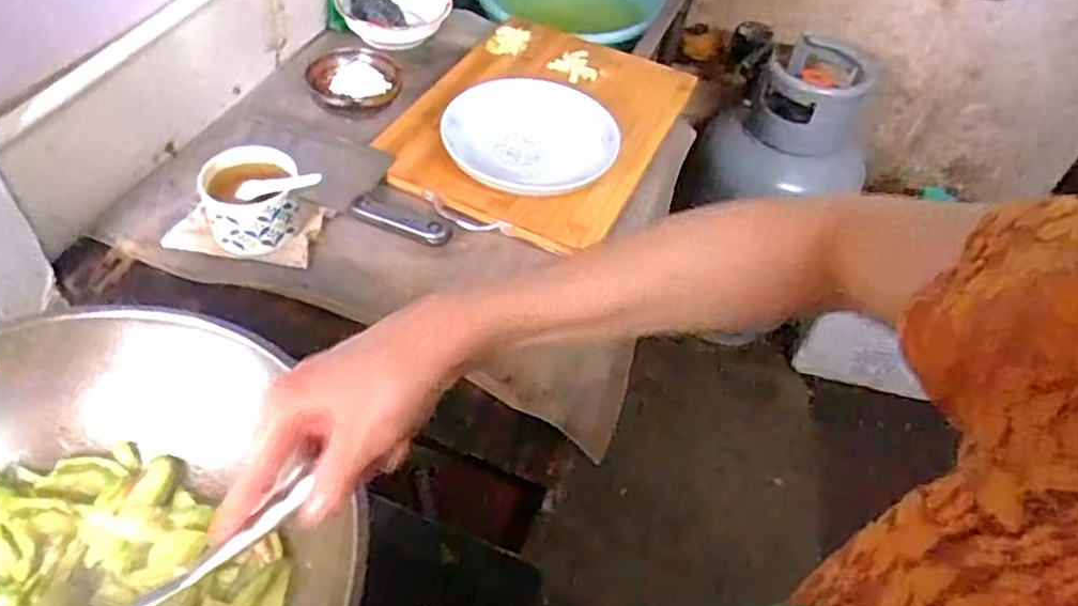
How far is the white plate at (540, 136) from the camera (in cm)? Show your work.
Opposite edges: (439, 136), (621, 136)
Actual span ≈ 19.8 cm
Apparent span = 621 - 439 = 182 px
Focal length ≈ 760 px
Depth = focal length × actual span / apparent span = 760 × 19.8 / 182 = 82.7 cm
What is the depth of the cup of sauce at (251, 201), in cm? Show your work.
Opposite edges: (196, 180), (321, 180)
Actual span ≈ 12.1 cm
Apparent span = 321 - 196 = 125 px
Depth = focal length × actual span / apparent span = 760 × 12.1 / 125 = 73.6 cm
